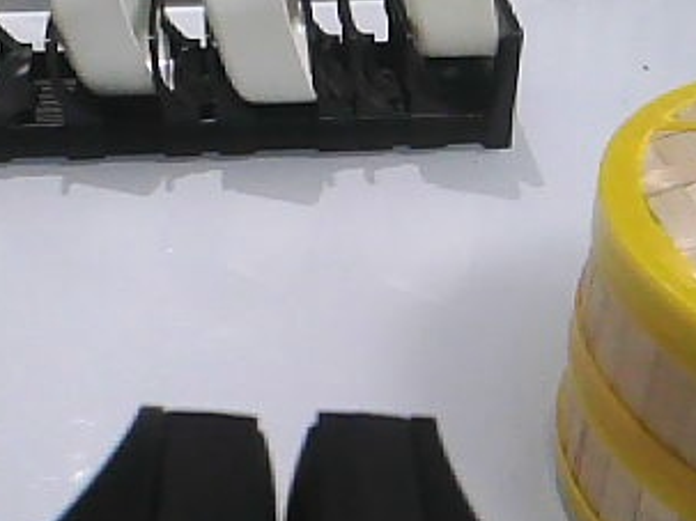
Any idea how far the surface at x=444, y=487 is from the surface at x=495, y=180? [cm] Tell me briefly. Answer: Looks like 58.9 centimetres.
How far is the surface at x=444, y=487 from me, looking through this camera? [cm] Tell me briefly. Answer: The depth is 10.5 centimetres.
How far into the scene is the surface at x=577, y=152, counting from the camera? [cm] Tell me briefly. Answer: The surface at x=577, y=152 sits about 70.9 centimetres away.
Compared with the surface at x=269, y=402, is the surface at x=258, y=79 farther from the camera? Answer: yep
how far away is the surface at x=428, y=368 from the camera in this shot
[cm] Tell me briefly. Answer: Close to 54.9 centimetres.
the depth at the surface at x=366, y=198? [cm] Tell me briefly. Answer: Roughly 66.6 centimetres.
Work out how far the surface at x=495, y=180 is from the camera's viewpoint. [cm] Tell me briefly. Answer: It's 68.4 centimetres away.
